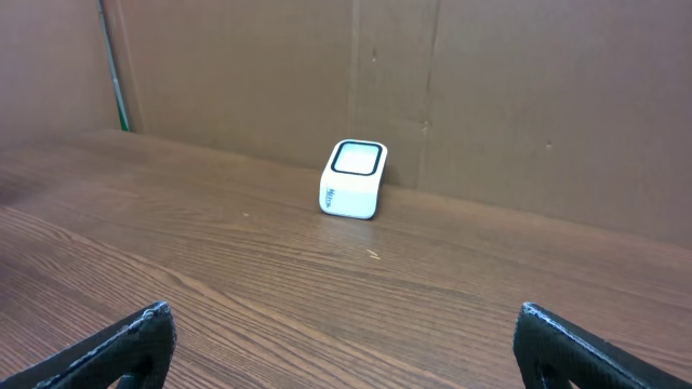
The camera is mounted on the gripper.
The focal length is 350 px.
Between point (545, 349) and point (357, 65), the more distant from the lens is point (357, 65).
Along the camera's viewing axis, point (436, 230) is 515 mm out.
Point (38, 287) lies at roughly 379 mm from the camera.
In terms of distance to the camera, between point (349, 202) and point (100, 38) the larger belongs to point (100, 38).
